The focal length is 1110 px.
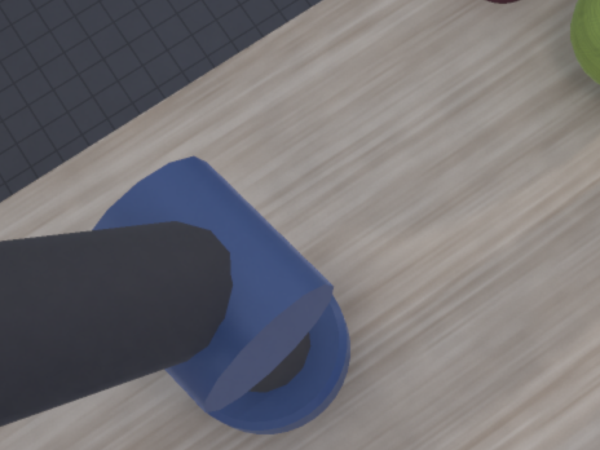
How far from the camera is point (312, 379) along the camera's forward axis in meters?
0.591

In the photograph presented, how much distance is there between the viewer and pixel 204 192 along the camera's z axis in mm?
441

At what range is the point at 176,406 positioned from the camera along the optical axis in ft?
2.069

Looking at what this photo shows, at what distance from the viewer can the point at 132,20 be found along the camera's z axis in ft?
5.272

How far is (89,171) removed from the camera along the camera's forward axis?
26.50 inches

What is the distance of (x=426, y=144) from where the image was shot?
2.146 feet

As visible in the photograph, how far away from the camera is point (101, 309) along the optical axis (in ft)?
1.131

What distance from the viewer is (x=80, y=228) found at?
0.664 metres
